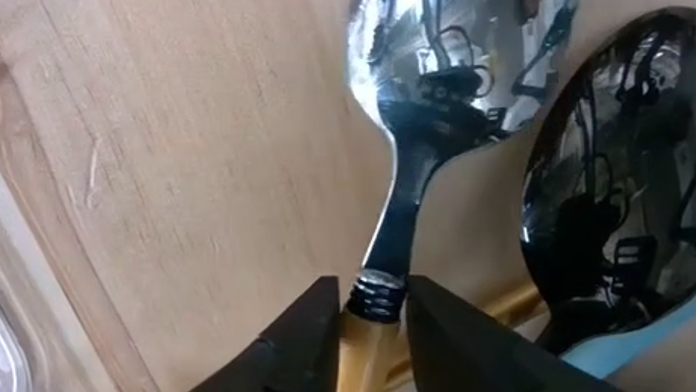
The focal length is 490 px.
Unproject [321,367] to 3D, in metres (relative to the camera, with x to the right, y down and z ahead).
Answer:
(-0.004, 0.024, 0.067)

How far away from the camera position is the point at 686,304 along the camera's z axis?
103mm

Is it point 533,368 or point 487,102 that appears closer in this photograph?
point 533,368

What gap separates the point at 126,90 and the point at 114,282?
0.164 feet

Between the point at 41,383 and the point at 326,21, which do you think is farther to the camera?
the point at 41,383

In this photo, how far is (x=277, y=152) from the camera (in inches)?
4.54

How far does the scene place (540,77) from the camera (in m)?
0.100

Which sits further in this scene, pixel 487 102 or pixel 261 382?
pixel 487 102

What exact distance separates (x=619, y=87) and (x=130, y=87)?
0.349 feet

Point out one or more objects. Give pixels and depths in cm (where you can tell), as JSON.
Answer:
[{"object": "dark spoon", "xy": [631, 165], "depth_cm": 10.1}, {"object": "orange handle", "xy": [360, 380]}]

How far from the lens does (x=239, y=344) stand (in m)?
0.128

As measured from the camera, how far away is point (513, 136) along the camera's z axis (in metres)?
0.112

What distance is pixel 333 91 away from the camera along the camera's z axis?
4.39 inches

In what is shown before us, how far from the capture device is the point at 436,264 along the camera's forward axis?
120 millimetres

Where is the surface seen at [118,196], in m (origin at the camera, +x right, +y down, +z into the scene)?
(-0.057, 0.000, 0.120)

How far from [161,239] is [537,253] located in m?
0.090

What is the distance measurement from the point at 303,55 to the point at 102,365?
10.0 centimetres

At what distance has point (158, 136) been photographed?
11.6 centimetres
